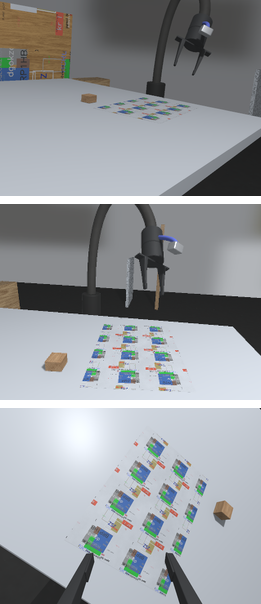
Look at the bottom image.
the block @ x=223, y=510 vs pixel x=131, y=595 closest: Pixel x=131, y=595.
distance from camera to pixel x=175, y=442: 0.336 m.
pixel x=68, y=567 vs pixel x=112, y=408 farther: Pixel x=112, y=408.
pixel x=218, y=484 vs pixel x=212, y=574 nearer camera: Pixel x=212, y=574.
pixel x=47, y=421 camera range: 0.229 m.
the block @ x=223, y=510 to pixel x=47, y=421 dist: 0.407 m.
